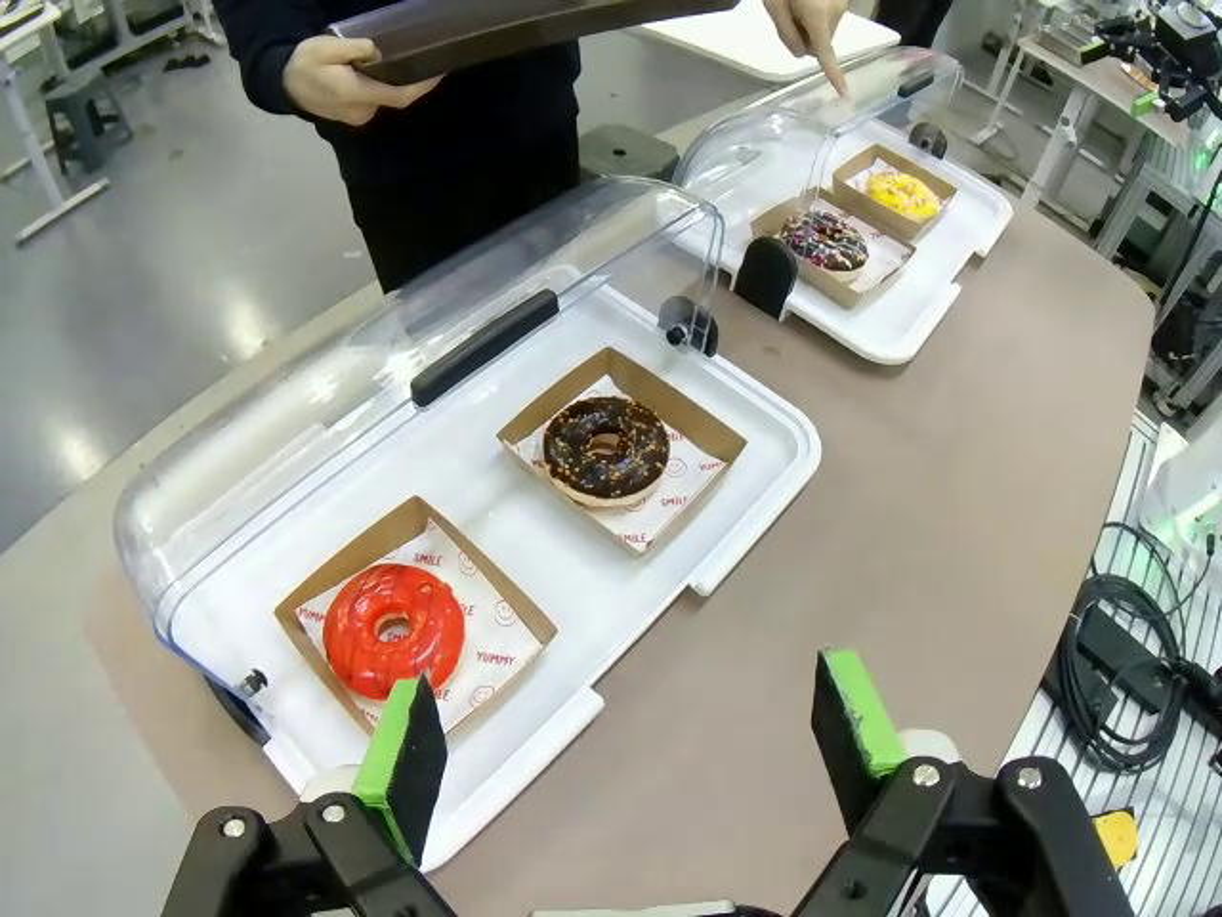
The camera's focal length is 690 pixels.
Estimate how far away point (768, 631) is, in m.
0.467
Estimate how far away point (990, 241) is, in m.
0.724
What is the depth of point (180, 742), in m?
0.388
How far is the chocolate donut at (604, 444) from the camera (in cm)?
50.1
